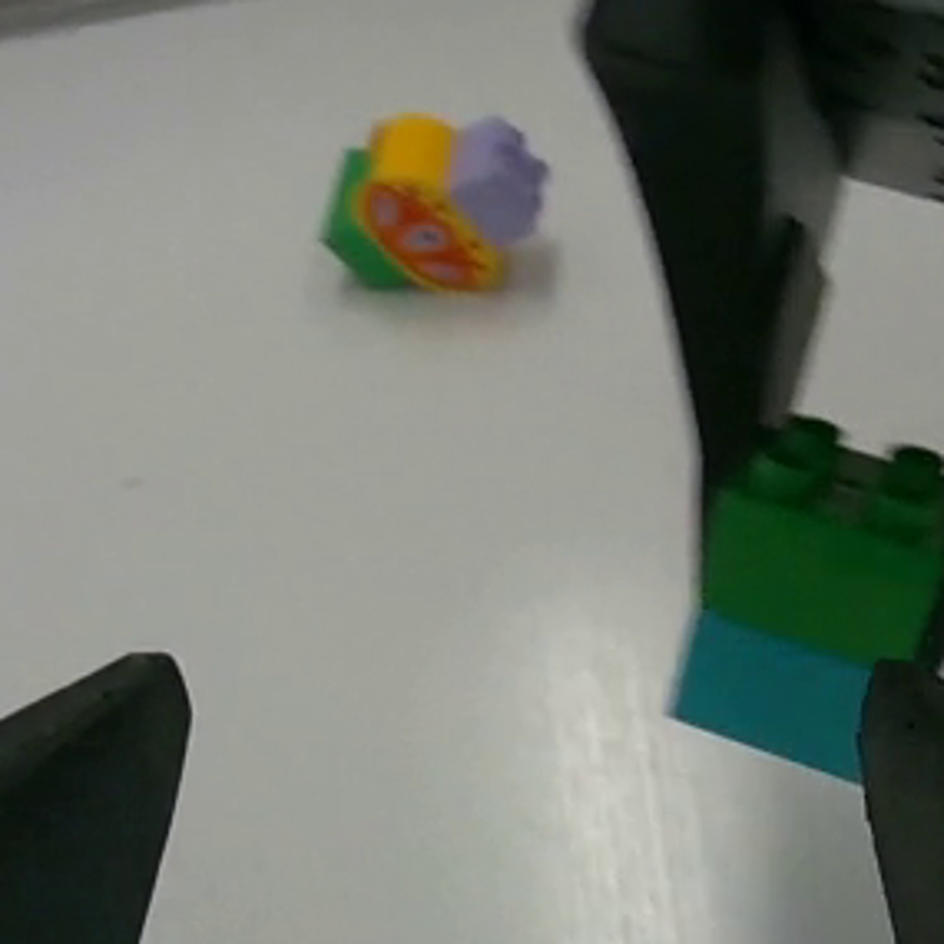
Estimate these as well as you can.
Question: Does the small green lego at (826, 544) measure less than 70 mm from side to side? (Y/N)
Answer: Y

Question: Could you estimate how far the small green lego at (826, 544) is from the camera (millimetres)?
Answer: Roughly 184 mm from the viewpoint.

